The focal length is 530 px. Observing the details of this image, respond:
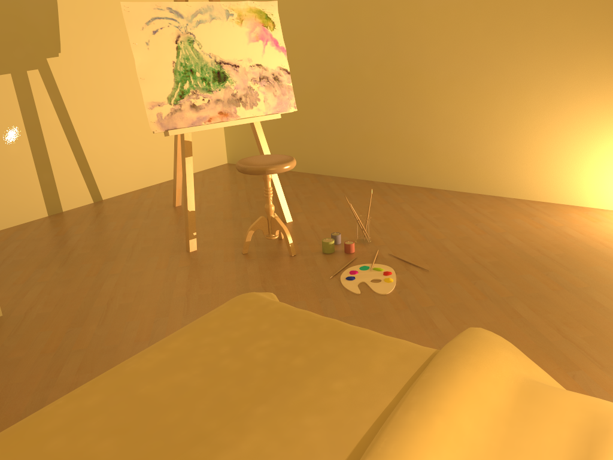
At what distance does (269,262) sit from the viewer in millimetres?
3048

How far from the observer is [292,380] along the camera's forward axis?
128cm

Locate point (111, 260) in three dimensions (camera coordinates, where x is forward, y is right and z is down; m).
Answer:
(3.20, -1.18, 0.19)

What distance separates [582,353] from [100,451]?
1.77 meters

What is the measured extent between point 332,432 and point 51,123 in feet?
12.4

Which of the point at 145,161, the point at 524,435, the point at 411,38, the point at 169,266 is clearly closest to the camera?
the point at 524,435

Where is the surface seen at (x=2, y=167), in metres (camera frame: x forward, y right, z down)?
(3.82, -2.19, -0.45)

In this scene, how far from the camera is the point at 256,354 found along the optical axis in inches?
54.7

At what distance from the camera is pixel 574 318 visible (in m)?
2.29

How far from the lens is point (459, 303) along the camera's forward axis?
8.09ft

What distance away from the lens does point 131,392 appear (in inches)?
49.8

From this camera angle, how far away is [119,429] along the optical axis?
114 cm

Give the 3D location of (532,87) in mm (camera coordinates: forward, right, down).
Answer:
(3642, 1550, -980)

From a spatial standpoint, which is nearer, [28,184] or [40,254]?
[40,254]

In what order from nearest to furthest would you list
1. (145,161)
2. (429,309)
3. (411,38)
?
1. (429,309)
2. (411,38)
3. (145,161)

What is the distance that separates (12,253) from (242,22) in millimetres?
2086

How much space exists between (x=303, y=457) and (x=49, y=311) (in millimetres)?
2024

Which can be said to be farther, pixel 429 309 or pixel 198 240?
pixel 198 240

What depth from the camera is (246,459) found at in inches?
41.0

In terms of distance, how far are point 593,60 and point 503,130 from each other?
2.35 ft

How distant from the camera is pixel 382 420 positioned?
3.68ft

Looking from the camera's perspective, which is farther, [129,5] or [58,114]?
[58,114]

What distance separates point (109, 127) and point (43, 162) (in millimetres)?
636
